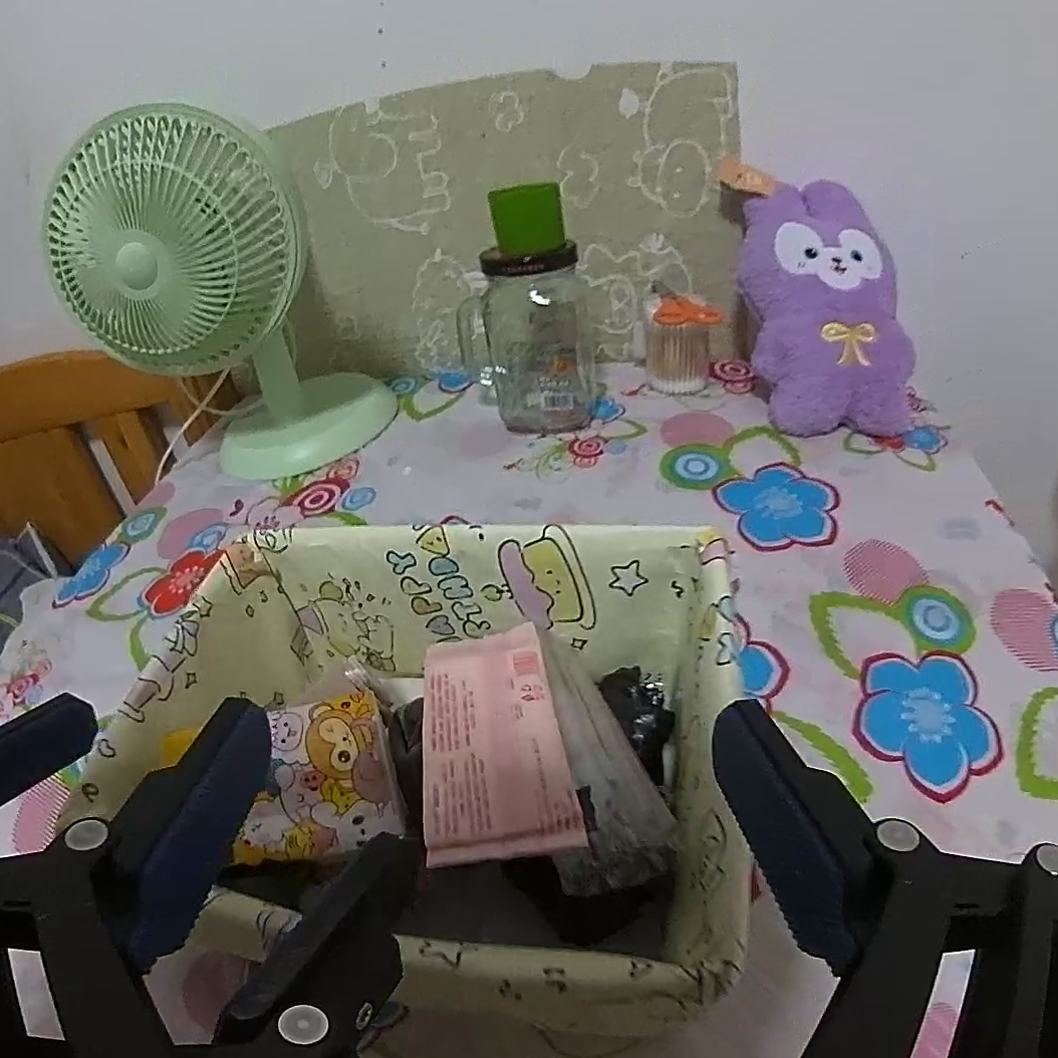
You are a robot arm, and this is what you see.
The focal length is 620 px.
Question: Which is more compact in actual size, the pink packet or the purple plush toy?
Answer: The pink packet

Question: For moving the pale yellow cartoon-print fabric box seen at x=285, y=605 to the pink packet, state the direction in the image: up or down.
Answer: Down

Question: The purple plush toy doesn't move, so does the pale yellow cartoon-print fabric box seen at x=285, y=605 have to travel farther from the camera or closer to the camera to get to it?
Answer: Farther

